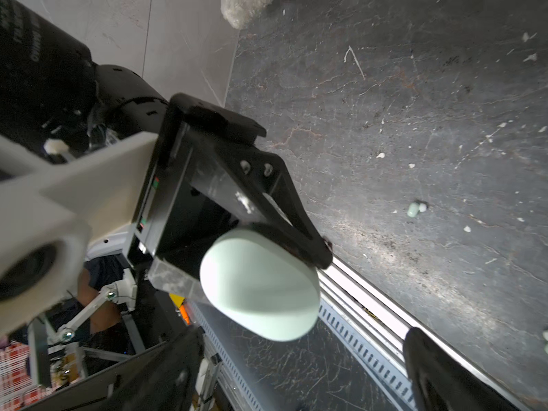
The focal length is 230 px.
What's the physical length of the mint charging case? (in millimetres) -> Somewhere around 59 millimetres.
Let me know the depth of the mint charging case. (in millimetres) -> It's roughly 103 millimetres from the lens.
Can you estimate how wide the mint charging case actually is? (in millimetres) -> It's about 41 millimetres across.
